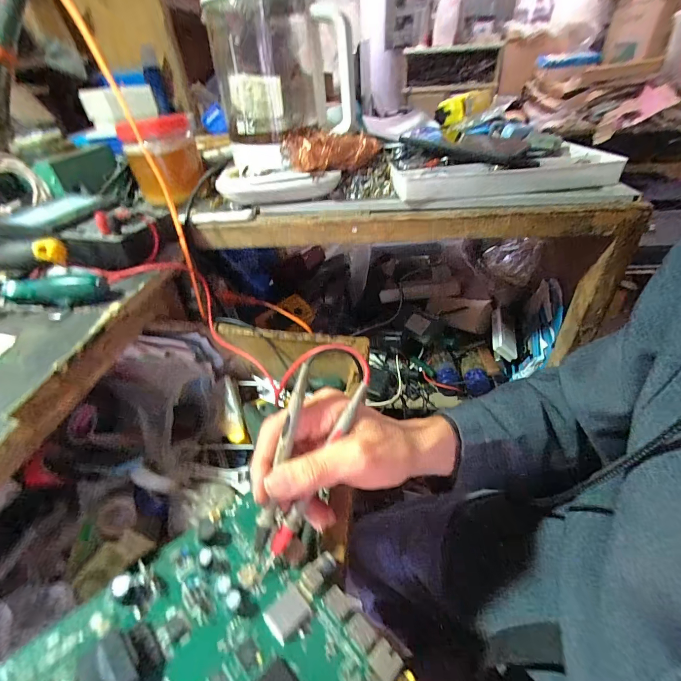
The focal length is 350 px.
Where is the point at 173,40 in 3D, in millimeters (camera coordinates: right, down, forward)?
(-359, -644, 744)

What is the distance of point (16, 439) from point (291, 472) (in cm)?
19.2

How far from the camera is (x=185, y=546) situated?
243mm

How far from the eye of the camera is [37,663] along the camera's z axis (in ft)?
0.611

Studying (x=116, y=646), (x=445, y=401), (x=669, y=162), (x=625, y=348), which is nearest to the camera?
(x=116, y=646)

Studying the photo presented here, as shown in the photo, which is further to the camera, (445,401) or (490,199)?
(445,401)

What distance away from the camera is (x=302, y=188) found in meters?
0.438

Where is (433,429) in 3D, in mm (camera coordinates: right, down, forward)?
(76, 73, 285)

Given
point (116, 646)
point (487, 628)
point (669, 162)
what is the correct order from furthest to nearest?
point (669, 162) → point (487, 628) → point (116, 646)

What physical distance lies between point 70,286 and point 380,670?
1.318 ft

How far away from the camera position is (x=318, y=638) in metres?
0.215

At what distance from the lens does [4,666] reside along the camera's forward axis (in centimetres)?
18.3

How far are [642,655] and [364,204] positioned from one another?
1.503 ft

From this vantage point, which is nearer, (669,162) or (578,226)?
(578,226)

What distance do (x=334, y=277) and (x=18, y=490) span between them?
67.2 cm

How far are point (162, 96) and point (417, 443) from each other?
95.3cm

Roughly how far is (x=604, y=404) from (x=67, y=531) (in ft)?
1.573

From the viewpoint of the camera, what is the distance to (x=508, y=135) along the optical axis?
49.7cm

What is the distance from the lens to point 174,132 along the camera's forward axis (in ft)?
1.507

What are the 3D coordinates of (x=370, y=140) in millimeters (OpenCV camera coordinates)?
(41, -270, 468)

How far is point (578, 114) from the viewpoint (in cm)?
190.0

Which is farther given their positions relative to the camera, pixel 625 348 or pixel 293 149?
pixel 293 149

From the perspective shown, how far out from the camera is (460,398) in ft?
2.280
